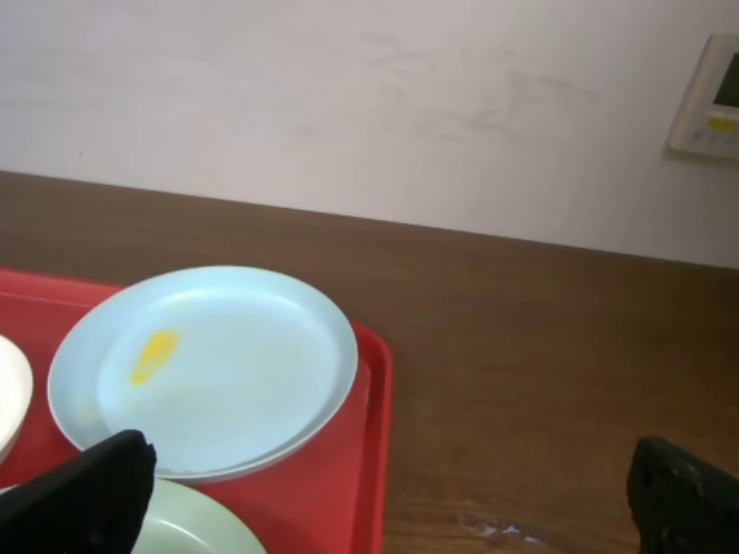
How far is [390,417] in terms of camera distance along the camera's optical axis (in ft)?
1.107

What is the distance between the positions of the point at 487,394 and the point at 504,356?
0.053 metres

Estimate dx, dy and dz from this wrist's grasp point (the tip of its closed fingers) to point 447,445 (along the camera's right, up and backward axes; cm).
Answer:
(4.7, -7.4, -22.6)

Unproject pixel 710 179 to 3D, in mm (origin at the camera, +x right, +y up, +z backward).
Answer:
(406, 116, -574)

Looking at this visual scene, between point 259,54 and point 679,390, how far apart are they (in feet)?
1.698

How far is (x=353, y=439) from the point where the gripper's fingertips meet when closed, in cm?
22.8

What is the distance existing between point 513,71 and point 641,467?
1.704 ft

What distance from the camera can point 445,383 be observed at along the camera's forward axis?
373mm

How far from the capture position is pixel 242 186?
61.4 centimetres

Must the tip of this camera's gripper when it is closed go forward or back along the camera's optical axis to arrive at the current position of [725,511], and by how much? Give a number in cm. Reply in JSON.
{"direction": "back", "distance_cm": 2.8}

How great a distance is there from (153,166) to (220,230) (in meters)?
0.142

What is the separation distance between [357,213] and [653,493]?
0.554 metres

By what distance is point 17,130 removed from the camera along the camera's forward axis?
1.945 feet

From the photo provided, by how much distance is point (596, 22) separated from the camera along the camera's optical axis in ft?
1.641

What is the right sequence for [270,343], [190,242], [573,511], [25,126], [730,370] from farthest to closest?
[25,126], [190,242], [730,370], [270,343], [573,511]

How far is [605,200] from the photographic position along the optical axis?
596 mm

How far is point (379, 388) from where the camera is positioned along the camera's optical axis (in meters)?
0.342

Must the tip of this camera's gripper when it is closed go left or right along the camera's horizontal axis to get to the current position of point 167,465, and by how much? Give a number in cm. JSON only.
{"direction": "left", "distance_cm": 11.3}

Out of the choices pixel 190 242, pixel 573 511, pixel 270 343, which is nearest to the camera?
pixel 573 511

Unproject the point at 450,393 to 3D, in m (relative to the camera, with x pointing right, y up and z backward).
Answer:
(0.059, -0.085, -0.364)

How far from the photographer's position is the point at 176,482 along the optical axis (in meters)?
0.270

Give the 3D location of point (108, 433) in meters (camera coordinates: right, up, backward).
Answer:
(-0.148, -0.089, -0.288)

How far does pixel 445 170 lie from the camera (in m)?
0.589

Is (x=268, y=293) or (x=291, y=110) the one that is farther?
(x=291, y=110)

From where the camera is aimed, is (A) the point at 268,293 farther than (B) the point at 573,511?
Yes

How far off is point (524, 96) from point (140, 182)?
463 mm

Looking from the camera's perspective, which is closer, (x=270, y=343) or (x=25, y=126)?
(x=270, y=343)
